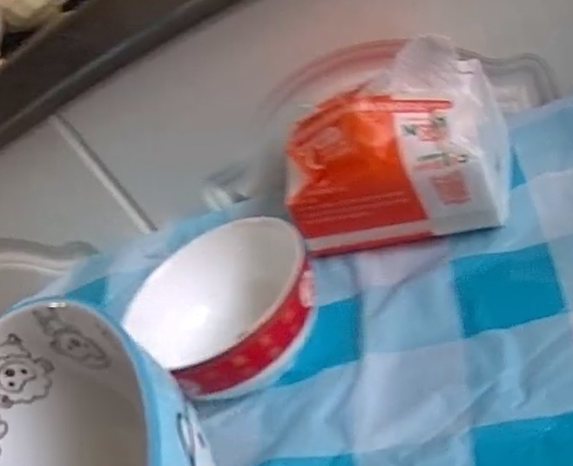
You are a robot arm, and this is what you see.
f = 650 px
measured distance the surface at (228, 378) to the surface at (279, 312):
4.1 cm
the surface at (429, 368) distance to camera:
30.4 cm
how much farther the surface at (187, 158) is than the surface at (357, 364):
17.5 cm
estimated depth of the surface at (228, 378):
31.2 cm
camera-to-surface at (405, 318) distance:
33.6 cm
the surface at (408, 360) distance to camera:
31.3 cm
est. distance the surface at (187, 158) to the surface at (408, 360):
26.1 cm
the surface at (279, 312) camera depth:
31.0 cm
